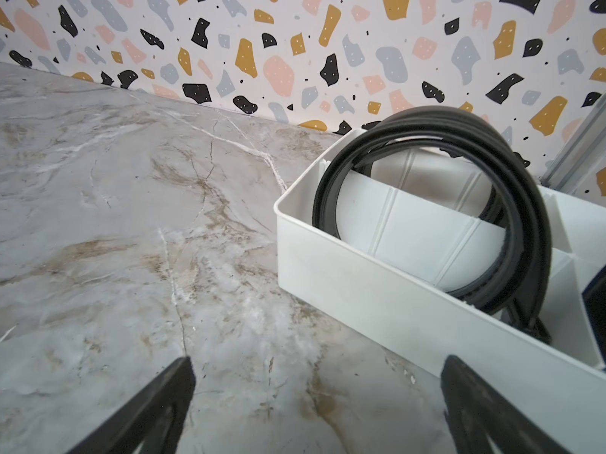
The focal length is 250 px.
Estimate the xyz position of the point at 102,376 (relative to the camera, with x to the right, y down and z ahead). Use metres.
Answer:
(-0.125, 0.087, 0.167)

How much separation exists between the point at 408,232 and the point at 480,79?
32.5 cm

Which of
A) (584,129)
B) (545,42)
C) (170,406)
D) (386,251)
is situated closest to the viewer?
(170,406)

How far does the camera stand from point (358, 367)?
6.95 inches

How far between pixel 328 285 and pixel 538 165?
47.8 centimetres

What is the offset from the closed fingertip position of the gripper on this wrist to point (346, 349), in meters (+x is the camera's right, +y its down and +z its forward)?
(0.026, 0.034, 0.090)

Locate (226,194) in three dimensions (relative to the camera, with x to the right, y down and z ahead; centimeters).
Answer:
(-8.7, -3.5, 29.9)

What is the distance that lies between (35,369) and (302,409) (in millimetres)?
167

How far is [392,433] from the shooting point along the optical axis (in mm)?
151

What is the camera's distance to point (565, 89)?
0.350 metres

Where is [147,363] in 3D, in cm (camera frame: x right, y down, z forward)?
(-10.1, 8.3, 17.3)

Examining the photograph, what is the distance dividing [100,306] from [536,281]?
29.7cm

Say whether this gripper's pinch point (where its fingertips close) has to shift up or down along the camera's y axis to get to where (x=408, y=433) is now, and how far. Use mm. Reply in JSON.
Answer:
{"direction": "down", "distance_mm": 67}

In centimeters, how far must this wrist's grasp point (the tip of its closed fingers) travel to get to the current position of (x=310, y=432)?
8.4

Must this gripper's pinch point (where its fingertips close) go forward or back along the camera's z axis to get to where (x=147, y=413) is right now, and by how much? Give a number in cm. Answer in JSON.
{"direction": "back", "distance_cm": 2.2}

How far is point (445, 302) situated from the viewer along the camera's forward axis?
0.429 ft

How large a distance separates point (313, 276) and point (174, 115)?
392 mm

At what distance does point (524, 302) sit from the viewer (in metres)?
0.155

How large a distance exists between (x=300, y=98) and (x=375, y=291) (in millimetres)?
403

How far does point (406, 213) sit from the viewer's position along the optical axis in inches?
7.94

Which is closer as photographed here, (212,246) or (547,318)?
(547,318)

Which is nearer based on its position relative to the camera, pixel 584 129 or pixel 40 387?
pixel 40 387

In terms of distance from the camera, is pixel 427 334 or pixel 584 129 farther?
pixel 584 129

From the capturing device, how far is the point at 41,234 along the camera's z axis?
24.4 centimetres

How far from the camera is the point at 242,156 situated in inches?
14.15

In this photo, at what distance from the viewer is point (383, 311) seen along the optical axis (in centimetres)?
16.4

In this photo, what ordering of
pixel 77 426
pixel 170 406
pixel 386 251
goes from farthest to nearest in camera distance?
pixel 386 251 → pixel 77 426 → pixel 170 406
